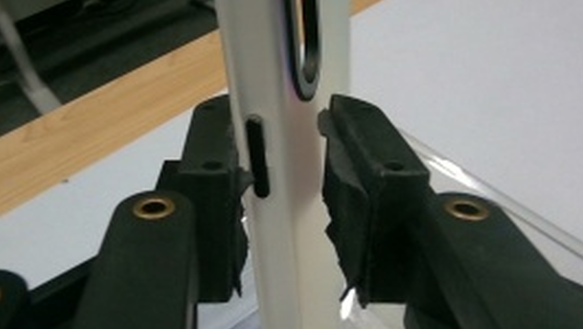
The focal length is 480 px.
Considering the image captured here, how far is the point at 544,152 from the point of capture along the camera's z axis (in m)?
0.256

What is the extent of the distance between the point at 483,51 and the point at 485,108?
6.2 cm

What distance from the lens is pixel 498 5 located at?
0.369m

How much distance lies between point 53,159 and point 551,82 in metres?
0.315

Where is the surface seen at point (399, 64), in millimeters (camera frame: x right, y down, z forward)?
(71, -66, 320)

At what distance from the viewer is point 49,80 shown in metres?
1.502

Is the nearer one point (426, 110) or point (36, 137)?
point (426, 110)

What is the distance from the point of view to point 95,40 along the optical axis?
1.678m

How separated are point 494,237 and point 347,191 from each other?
0.025 m

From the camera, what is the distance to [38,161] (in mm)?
298

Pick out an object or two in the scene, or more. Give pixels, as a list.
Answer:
- frosted white translucent phone case [286, 145]

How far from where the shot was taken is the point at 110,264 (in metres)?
0.062

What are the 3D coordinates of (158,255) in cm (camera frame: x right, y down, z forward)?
(-1.8, 1.3, 6.5)

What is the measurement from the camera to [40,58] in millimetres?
1604

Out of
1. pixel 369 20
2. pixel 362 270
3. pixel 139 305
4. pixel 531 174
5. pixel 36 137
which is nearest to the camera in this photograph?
pixel 139 305

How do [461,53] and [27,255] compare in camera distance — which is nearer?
[27,255]

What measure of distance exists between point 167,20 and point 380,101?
1.634m

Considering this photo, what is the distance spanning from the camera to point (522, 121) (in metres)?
0.273
